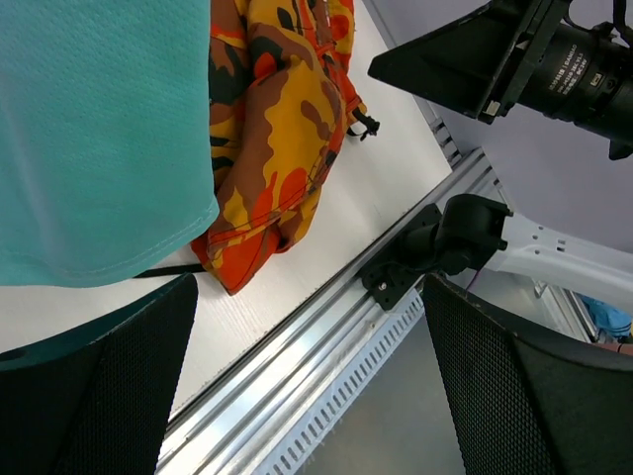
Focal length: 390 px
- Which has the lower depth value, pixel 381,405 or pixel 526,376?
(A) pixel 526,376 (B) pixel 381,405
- A
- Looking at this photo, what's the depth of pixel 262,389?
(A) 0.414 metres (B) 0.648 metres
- A
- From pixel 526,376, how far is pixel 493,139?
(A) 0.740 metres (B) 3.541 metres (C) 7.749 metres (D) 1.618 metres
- A
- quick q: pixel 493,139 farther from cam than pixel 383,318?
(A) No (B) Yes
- B
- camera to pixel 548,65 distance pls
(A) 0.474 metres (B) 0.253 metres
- B
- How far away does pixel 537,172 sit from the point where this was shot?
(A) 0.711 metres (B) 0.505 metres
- A
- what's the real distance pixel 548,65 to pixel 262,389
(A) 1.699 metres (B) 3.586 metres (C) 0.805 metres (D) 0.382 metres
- D
